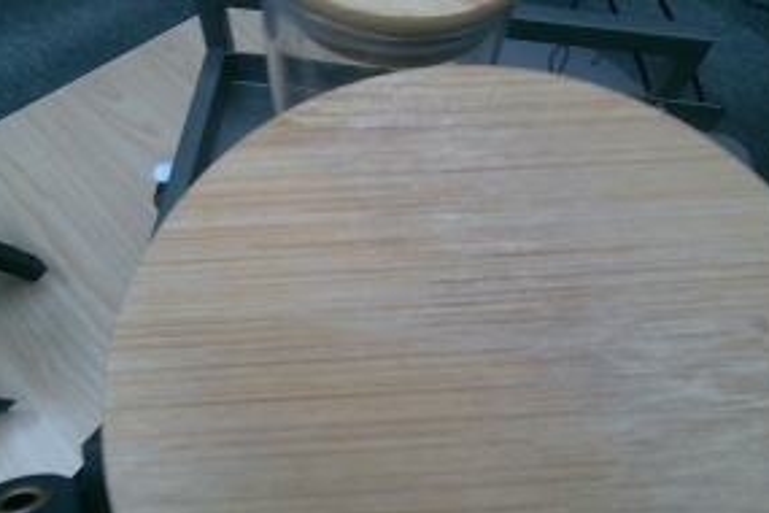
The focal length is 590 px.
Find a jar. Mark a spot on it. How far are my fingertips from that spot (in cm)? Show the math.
Where the fingertips would meet: pixel (431, 357), depth ~ 11.2 cm
Jar: pixel (341, 41), depth ~ 13.2 cm
Forward = object depth - fingertip depth = 13.2 - 11.2 = 2.0 cm
Right of the fingertips ~ -1.9 cm
Down from the fingertips ~ -7.0 cm
Straight-line distance = sqrt(forward**2 + right**2 + down**2) = sqrt(2.0**2 + (-1.9)**2 + (-7.0)**2) = 7.5 cm
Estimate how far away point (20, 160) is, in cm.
44.5
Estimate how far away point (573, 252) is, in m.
0.065
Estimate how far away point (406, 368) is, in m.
0.062
